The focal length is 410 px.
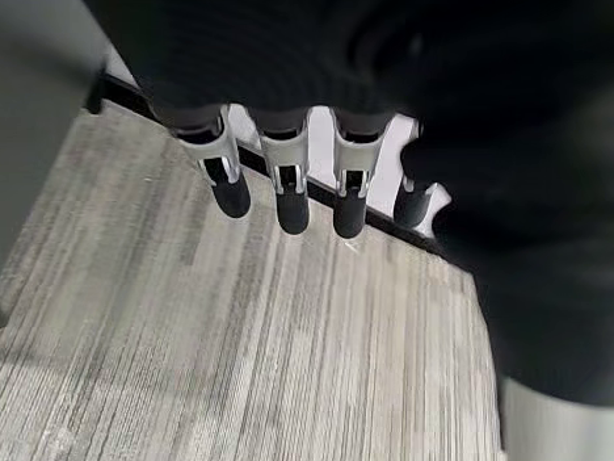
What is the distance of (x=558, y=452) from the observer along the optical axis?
6.7 centimetres

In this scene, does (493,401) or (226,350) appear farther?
(493,401)

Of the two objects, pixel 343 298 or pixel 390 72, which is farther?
pixel 343 298

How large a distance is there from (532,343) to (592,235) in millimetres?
22

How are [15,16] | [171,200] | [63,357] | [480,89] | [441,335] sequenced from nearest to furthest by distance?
[480,89] → [15,16] → [63,357] → [171,200] → [441,335]

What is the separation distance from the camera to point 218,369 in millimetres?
588

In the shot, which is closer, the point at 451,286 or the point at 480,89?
the point at 480,89

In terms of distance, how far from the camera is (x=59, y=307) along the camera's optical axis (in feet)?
1.740

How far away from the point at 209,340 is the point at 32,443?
235 millimetres

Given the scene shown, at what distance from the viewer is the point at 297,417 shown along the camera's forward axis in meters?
0.611

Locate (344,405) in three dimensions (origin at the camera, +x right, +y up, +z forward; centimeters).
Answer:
(6.4, -29.9, 66.1)

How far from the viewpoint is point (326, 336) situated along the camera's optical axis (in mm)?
707

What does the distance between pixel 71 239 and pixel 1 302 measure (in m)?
0.114

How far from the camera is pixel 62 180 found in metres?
0.612

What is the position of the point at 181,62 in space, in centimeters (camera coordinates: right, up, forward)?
(-2.0, 2.7, 7.4)

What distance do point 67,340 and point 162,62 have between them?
546 millimetres

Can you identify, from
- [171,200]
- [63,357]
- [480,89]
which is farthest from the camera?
[171,200]

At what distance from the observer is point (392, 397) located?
0.720 meters

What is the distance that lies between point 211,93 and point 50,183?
62.2 centimetres

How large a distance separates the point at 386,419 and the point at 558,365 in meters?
0.710

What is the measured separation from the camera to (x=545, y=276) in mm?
58

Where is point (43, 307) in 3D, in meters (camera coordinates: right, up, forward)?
(-0.327, -0.099, 0.522)

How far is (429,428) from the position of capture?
2.390ft
